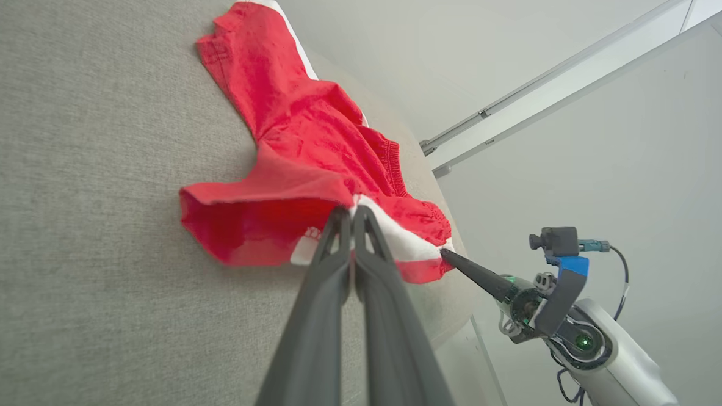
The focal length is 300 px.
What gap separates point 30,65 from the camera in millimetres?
149

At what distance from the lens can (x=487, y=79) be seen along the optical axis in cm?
101.8

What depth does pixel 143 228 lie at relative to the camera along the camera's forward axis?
0.17m

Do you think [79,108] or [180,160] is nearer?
[79,108]

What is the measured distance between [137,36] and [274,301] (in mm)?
222

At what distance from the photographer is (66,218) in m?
0.14

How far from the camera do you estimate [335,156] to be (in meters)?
0.33

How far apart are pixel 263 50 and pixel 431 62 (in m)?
0.76

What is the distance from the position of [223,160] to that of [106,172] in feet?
0.25

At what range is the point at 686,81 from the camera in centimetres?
89.3

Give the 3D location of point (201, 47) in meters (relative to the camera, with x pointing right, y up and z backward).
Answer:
(-0.137, 0.134, -0.248)

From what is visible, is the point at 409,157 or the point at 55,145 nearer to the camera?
the point at 55,145

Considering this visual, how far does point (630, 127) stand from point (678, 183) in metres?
0.23

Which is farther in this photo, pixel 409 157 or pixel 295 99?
pixel 409 157

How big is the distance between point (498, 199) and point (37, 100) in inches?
52.26

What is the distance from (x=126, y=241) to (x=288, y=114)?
169 millimetres

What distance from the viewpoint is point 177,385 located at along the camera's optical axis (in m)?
0.16

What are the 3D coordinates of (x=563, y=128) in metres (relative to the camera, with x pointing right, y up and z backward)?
(0.758, 0.279, -1.105)

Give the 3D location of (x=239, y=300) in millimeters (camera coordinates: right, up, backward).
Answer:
(-83, -67, -204)

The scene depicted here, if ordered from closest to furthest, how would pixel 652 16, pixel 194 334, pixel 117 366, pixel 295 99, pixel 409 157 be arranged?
1. pixel 117 366
2. pixel 194 334
3. pixel 295 99
4. pixel 409 157
5. pixel 652 16

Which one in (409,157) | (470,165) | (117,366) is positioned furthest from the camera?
(470,165)

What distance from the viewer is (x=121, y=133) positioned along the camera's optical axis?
6.94 inches

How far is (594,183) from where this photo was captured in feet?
3.44
